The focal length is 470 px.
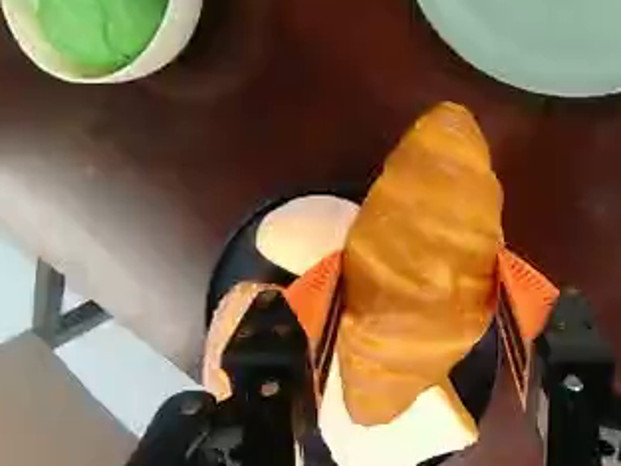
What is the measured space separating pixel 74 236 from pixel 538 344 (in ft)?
1.609

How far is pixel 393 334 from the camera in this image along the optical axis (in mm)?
177

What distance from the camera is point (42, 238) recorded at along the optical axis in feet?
1.772

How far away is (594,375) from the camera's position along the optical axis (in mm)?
115

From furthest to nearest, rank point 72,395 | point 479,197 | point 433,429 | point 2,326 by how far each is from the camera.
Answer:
1. point 2,326
2. point 72,395
3. point 433,429
4. point 479,197

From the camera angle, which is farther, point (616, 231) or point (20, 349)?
point (20, 349)

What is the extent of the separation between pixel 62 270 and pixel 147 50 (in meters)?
0.263

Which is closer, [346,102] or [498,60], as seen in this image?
[498,60]

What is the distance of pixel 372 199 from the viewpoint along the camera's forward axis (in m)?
0.183

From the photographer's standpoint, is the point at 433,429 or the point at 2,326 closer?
the point at 433,429

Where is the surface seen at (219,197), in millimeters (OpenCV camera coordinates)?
(-78, -34, 448)

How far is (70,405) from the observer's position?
739 millimetres

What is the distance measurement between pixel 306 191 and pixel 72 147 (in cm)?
24.3

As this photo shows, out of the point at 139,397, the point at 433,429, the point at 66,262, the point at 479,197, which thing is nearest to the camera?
the point at 479,197

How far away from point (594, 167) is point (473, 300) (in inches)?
8.31

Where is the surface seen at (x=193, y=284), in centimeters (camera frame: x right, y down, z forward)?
(-10.4, 4.5, 47.7)

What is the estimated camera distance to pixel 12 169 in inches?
21.24

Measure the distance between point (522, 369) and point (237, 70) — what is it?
354mm

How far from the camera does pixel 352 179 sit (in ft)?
1.285

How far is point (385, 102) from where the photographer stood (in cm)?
36.7

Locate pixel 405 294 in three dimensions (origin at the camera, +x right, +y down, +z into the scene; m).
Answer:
(0.035, 0.022, 0.170)

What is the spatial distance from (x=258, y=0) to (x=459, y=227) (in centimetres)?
31.6

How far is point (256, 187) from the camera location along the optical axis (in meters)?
0.431
